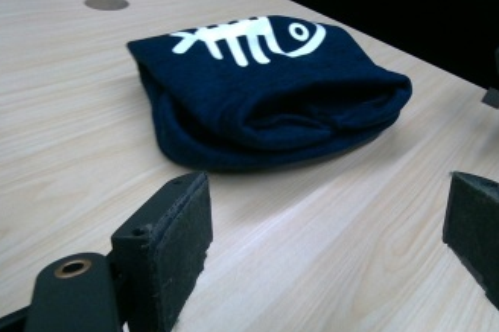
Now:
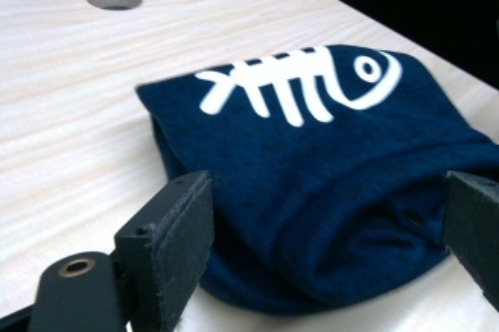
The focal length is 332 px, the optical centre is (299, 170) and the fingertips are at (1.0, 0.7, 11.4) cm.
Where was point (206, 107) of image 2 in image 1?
[176, 50]
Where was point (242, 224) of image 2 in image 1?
[199, 111]
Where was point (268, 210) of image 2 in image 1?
[217, 103]
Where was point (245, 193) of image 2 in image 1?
[203, 94]
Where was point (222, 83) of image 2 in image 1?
[189, 38]
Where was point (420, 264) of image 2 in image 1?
[327, 139]
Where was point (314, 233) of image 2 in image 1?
[244, 105]
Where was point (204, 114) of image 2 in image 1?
[175, 54]
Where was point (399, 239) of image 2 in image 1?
[310, 122]
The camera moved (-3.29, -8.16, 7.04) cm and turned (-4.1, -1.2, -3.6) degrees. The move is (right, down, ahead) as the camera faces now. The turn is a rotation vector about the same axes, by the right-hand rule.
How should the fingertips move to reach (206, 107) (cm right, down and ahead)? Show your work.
In image 1: (176, 50)
Lens distortion: small
With the camera's turn undone = (176, 50) rotated by (4.1, 1.2, 3.6) degrees = (189, 16)
Disparity in y = 16 - 107 = -91 px
Pixels from centre = 16 - 170 = -154 px
Depth = (focal length * move down - pixels from centre * move ahead) / disparity = (332 * (-8.16) - (-154) * 7.04) / (-91) = (-2709.12 - (-1084.16)) / (-91) = -1624.96 / (-91) = 17.9 cm
Right of the camera = (x - centre x) * depth / focal length = (206 - 299) * 17.9 / 332 = -5.0 cm
Down from the camera = (y - centre y) * depth / focal length = (107 - 170) * 17.9 / 332 = -3.4 cm
From the fingertips = (right, down, depth) - fingertips = (-5.0, -3.4, 17.9) - (1.0, 0.7, 11.4) = (-6.0, -4.1, 6.5) cm
Between the fingers? no
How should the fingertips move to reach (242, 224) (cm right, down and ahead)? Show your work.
In image 1: (199, 111)
Lens distortion: small
With the camera's turn undone = (199, 111) rotated by (4.1, 1.2, 3.6) degrees = (210, 81)
Disparity in y = 81 - 224 = -143 px
Pixels from centre = 81 - 170 = -89 px
Depth = (focal length * move down - pixels from centre * move ahead) / disparity = (332 * (-8.16) - (-89) * 7.04) / (-143) = (-2709.12 - (-626.56)) / (-143) = -2082.56 / (-143) = 14.6 cm
Right of the camera = (x - centre x) * depth / focal length = (242 - 299) * 14.6 / 332 = -2.5 cm
Down from the camera = (y - centre y) * depth / focal length = (224 - 170) * 14.6 / 332 = 2.4 cm
From the fingertips = (right, down, depth) - fingertips = (-2.5, 2.4, 14.6) - (1.0, 0.7, 11.4) = (-3.5, 1.7, 3.2) cm
Between the fingers? no
